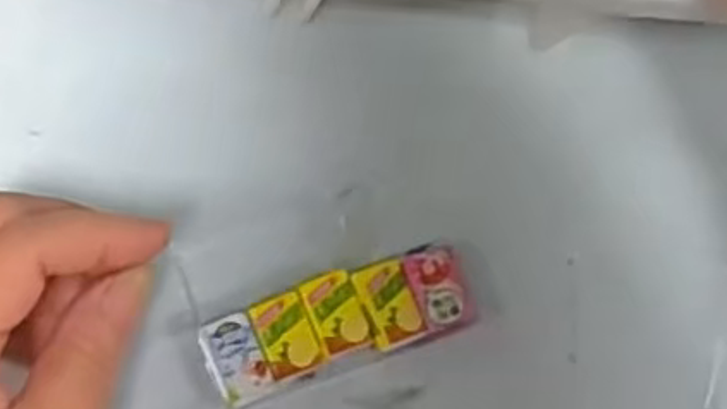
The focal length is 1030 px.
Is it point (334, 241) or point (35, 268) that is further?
point (334, 241)

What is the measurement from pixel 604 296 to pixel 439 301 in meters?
0.060

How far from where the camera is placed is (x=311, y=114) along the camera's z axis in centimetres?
34.0

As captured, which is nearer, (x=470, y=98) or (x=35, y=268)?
(x=35, y=268)

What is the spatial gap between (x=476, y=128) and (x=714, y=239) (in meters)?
0.087

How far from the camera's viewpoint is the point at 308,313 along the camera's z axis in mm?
322

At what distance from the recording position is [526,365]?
345mm

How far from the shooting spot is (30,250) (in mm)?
252

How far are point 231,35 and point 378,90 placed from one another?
0.052 metres

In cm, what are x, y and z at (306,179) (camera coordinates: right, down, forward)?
(-1.9, -0.8, 33.8)

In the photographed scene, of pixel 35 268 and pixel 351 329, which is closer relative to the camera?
pixel 35 268

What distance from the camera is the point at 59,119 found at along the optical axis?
324mm

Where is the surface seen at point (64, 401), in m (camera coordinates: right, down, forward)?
(-0.077, 0.051, 0.261)

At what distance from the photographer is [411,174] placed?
34.5 cm

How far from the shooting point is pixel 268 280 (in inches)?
13.04

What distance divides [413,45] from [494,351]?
0.102m

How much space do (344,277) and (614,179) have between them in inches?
3.99

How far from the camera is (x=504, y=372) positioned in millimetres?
342

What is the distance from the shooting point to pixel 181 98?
0.333 meters

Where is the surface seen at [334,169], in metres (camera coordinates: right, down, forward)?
(-0.010, -0.012, 0.340)

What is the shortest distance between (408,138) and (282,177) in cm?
4.4
